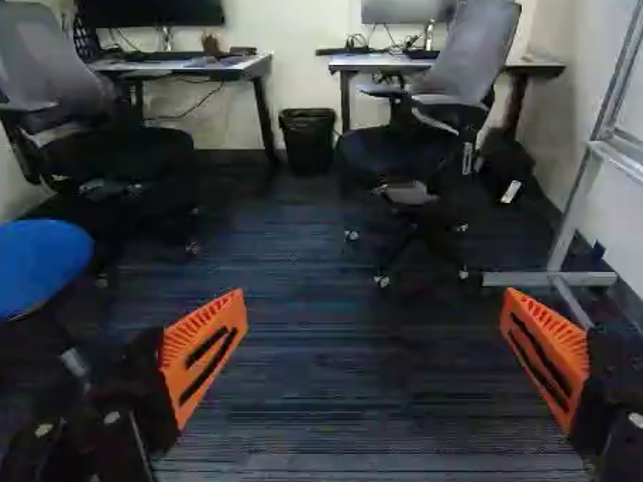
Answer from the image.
Let me know the depth of the bin located at x=309, y=138.
1. 225.4 cm
2. 118.6 cm
=> 1
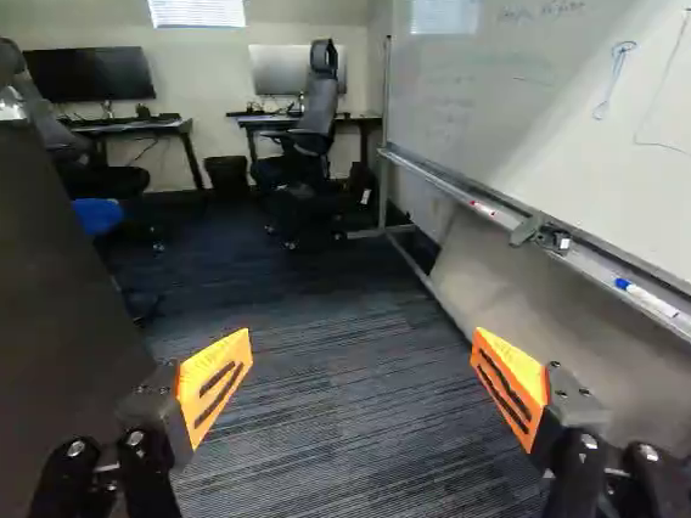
Let me know the depth of pixel x=583, y=272.
1. 63.8 cm
2. 112.3 cm
=> 1
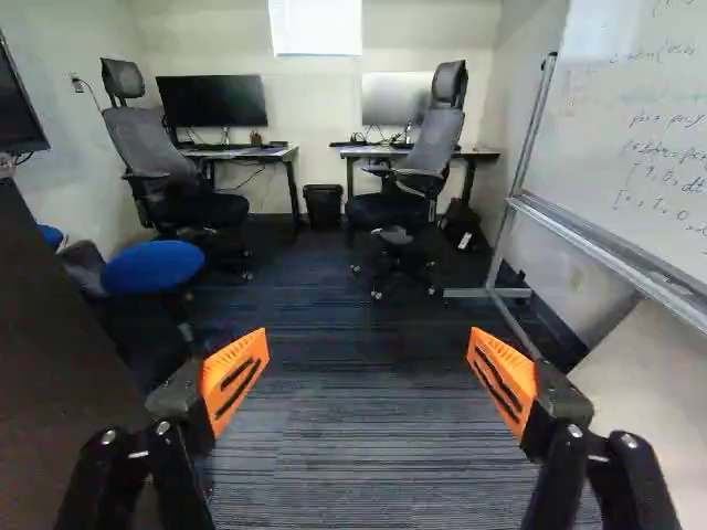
Let me know the depth of pixel x=460, y=161.
1. 131.2 cm
2. 250.5 cm
=> 2
